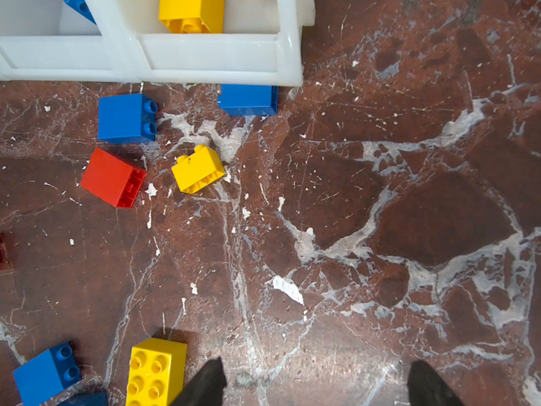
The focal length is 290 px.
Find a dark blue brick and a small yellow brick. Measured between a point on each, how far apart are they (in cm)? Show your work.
Dark blue brick: pixel (243, 100), depth: about 20.9 cm
Small yellow brick: pixel (157, 357), depth: about 20.5 cm
Gap across the image: about 18.0 cm
Depth gap = 20.9 - 20.5 = 0.4 cm
Distance = sqrt(gap across the image^2 + depth gap^2) = sqrt(18.0^2 + 0.4^2) = 18.0 cm
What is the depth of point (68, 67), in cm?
21.4
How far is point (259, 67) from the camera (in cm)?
18.7
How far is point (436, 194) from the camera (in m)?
0.198
